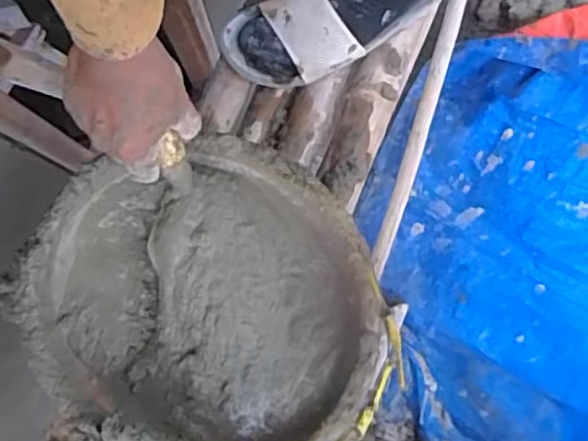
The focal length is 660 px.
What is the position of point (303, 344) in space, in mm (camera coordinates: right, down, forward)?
(8, 96, 553)

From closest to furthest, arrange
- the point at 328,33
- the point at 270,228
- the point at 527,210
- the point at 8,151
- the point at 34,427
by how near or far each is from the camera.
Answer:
1. the point at 270,228
2. the point at 328,33
3. the point at 8,151
4. the point at 34,427
5. the point at 527,210

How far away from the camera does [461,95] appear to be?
2.174m

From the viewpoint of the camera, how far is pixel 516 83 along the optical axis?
6.643 ft

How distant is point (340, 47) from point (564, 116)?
1.456 metres

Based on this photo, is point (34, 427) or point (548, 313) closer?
point (34, 427)

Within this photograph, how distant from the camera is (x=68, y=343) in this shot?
1.877 feet

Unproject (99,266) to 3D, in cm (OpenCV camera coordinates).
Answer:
(-16.5, 3.5, 58.5)

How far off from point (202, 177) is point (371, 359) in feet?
0.649

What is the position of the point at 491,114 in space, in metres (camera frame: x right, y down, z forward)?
(0.641, -0.348, 2.095)

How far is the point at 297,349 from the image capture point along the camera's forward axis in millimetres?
553

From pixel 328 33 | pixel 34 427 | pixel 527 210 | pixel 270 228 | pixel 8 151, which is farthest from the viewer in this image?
pixel 527 210

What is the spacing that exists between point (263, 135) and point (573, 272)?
1676mm

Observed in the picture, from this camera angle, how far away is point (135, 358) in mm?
573

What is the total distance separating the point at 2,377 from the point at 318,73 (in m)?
0.735

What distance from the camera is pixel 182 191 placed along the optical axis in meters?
0.543

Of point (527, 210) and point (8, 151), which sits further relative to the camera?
point (527, 210)

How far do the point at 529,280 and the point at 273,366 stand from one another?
1832 mm

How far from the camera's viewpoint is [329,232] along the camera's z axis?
21.33 inches

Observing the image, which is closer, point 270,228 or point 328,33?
point 270,228

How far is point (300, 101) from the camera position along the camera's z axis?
756 mm

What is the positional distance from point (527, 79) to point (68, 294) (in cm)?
175.3

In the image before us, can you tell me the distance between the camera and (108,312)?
0.582 m
